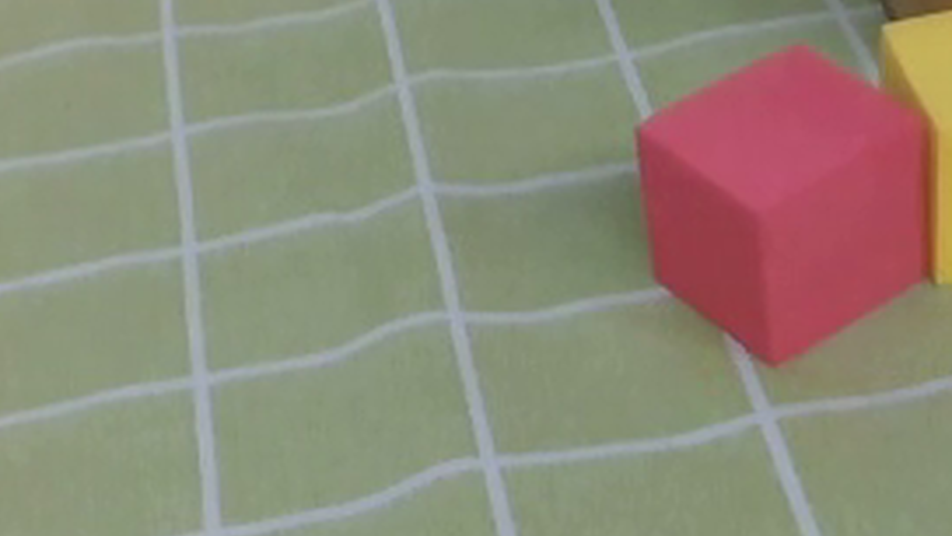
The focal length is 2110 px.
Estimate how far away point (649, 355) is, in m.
0.40
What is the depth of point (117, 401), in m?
0.40
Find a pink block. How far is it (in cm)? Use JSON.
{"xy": [785, 180], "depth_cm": 37.2}
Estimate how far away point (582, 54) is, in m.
0.48
